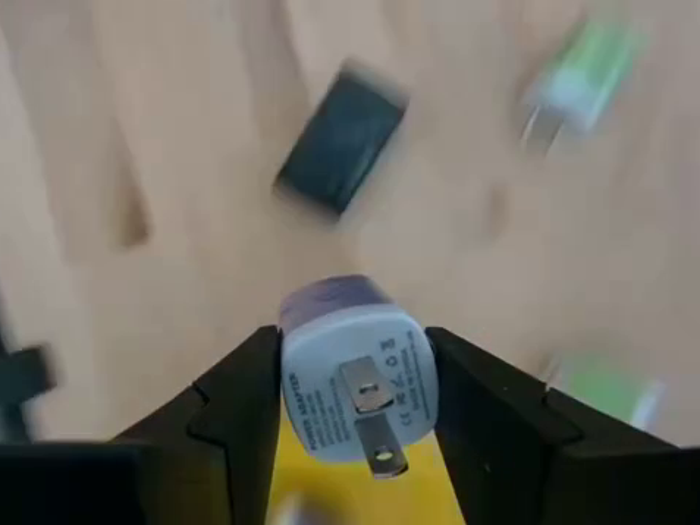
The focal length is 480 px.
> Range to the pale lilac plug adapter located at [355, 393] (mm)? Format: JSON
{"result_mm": 84}
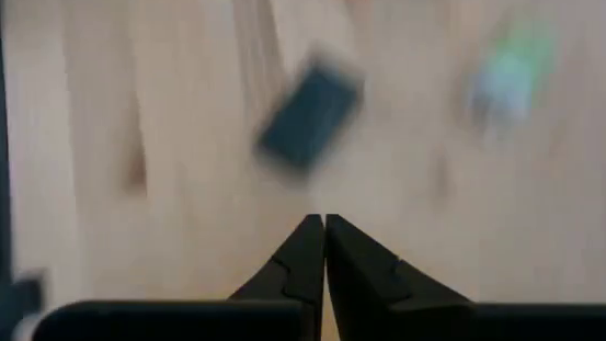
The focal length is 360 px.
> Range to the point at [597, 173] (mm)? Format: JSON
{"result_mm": 190}
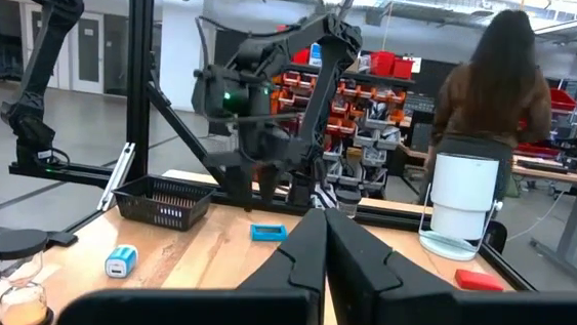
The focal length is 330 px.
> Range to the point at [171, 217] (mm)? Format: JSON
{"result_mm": 580}
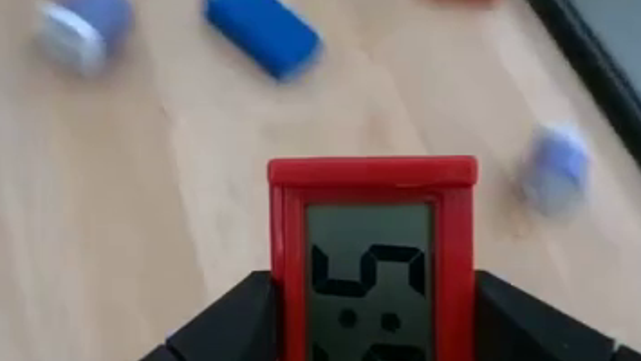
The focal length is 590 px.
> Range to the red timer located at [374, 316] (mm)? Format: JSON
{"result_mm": 97}
